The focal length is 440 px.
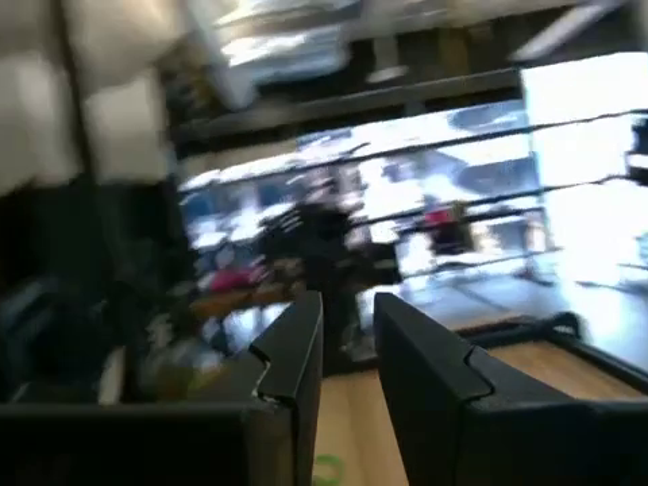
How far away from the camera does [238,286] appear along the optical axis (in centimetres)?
181.4

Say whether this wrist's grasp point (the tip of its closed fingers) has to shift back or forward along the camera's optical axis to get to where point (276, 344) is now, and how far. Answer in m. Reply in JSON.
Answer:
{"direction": "back", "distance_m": 0.034}

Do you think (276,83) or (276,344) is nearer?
(276,344)

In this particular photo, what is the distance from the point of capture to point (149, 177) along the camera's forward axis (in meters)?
2.846

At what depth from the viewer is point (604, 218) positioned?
3674 millimetres

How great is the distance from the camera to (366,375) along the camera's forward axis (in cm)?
73.3

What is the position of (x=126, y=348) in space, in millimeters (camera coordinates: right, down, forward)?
(-340, 182, 749)

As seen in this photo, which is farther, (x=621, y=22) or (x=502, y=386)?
(x=621, y=22)

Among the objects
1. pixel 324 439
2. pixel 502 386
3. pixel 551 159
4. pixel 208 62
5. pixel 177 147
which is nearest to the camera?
pixel 502 386

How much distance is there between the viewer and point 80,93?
2.983 feet

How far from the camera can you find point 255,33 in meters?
3.033

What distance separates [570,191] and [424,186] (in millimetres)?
1199

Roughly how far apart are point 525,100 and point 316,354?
4.103 meters

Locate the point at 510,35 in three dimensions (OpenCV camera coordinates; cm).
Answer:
(151.6, -168.2, 358.3)

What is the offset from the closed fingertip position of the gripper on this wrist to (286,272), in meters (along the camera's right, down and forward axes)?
(-0.058, 0.021, 0.482)

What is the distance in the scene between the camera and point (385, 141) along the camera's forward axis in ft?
12.011

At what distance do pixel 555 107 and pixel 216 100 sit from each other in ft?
9.051

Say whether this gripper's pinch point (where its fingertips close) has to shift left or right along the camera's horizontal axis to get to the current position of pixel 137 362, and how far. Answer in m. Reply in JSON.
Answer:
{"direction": "left", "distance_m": 0.330}

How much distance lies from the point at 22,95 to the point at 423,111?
2788 mm

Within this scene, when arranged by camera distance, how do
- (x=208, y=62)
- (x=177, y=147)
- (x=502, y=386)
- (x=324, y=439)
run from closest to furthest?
(x=502, y=386)
(x=324, y=439)
(x=208, y=62)
(x=177, y=147)

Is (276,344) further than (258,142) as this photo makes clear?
No

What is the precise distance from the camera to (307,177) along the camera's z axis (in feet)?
11.924

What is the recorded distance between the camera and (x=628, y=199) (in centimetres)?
353.3

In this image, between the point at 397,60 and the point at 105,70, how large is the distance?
2.206 metres

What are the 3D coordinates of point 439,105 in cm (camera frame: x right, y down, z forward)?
(94.9, -113.0, 364.9)

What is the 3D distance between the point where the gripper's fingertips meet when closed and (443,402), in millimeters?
42

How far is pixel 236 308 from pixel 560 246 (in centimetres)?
305.7
